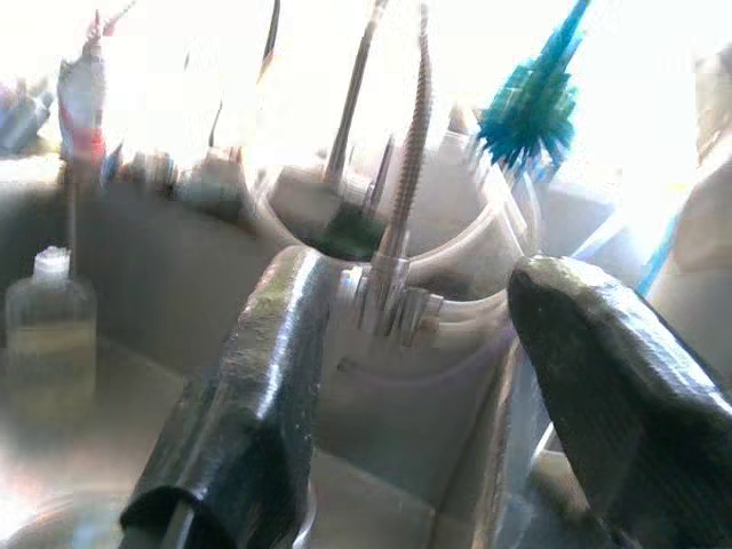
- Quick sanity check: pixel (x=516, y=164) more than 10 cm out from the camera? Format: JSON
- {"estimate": true}
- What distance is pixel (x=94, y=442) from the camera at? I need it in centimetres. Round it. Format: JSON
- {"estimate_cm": 48}
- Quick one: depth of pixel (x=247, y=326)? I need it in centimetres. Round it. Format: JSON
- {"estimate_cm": 7}
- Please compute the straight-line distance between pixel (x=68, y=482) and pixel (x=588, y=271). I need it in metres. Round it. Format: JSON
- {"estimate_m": 0.51}
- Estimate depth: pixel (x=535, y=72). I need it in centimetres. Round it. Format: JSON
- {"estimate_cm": 26}
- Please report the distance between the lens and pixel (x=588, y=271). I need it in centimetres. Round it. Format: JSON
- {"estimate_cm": 8}
